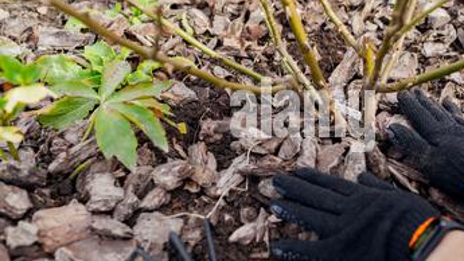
**Question:** Tell me the distance from the viewpoint to the twig near column 429, row 12. Answer in m. No need to be exact. Digits only.
**Answer:** 0.95

**Question:** What distance is the green plant near column 106, row 100 from the camera at in m? No need to be exact. Digits only.
**Answer:** 1.01

**Question:** What is the distance between the camera and the black and orange glove near column 359, row 226 in m? No need to be exact. Digits only.
**Answer:** 0.97

**Question:** How far is the spot at column 310, row 215 from where the picture was taken in m? No need to be exact. Digits only.
**Answer:** 1.00

**Question:** Under 2 m from the camera, the spot at column 74, row 136? Return a boolean.
**Answer:** True

**Question:** Depth to the spot at column 92, row 198, please. Answer in m. No need to be exact. Digits only.
**Answer:** 1.01

